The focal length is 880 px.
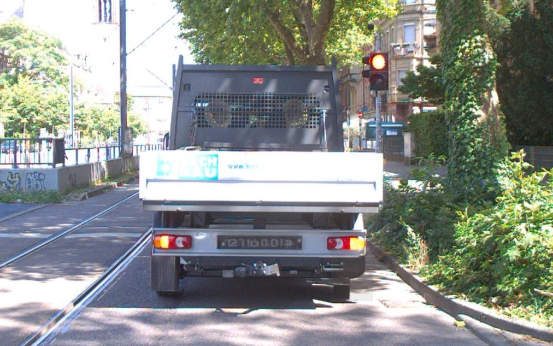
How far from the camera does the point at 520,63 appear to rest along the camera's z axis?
2754 centimetres

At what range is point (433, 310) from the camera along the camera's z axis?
808cm

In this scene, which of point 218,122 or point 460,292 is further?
point 218,122

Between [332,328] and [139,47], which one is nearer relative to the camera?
[332,328]

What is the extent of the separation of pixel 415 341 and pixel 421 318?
891mm

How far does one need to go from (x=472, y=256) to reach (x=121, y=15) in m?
29.8

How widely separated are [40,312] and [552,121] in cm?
2214

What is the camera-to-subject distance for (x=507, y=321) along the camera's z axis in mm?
7188

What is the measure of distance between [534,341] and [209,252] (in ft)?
9.46

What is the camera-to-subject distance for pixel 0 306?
26.2 feet

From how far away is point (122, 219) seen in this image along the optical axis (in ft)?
55.1

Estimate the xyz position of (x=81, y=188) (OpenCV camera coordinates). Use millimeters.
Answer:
(-5529, 423, 24870)

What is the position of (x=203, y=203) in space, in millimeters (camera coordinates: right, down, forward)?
(-629, 244, 7522)

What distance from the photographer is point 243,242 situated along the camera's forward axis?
793 cm

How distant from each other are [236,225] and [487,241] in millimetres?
2393

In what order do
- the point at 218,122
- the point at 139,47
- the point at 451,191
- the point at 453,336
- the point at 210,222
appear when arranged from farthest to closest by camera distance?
the point at 139,47
the point at 451,191
the point at 218,122
the point at 210,222
the point at 453,336

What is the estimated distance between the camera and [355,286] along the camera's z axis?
839 cm

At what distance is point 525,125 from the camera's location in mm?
28974

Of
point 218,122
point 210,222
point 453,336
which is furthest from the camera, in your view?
point 218,122

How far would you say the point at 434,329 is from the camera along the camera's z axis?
7367mm

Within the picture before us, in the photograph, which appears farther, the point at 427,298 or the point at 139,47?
the point at 139,47

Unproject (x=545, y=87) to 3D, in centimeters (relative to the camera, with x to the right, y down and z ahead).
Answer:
(813, -246, 2688)

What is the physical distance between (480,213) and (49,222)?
32.0 ft
